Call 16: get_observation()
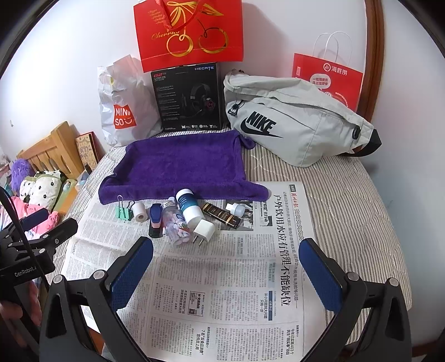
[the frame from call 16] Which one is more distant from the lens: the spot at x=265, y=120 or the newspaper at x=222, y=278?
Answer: The spot at x=265, y=120.
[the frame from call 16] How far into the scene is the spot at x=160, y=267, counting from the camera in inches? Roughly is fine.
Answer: 10in.
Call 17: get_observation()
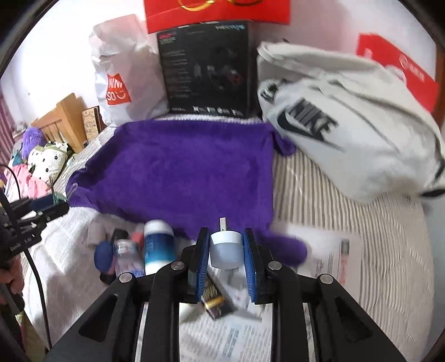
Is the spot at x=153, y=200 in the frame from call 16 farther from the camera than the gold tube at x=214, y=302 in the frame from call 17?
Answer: Yes.
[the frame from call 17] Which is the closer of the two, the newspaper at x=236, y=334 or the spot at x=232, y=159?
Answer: The newspaper at x=236, y=334.
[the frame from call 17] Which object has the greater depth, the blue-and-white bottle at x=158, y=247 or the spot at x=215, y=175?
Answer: The spot at x=215, y=175.
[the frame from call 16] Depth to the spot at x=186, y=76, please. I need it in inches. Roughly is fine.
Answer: 17in.
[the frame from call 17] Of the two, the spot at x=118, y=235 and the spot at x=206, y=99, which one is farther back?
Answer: The spot at x=206, y=99.
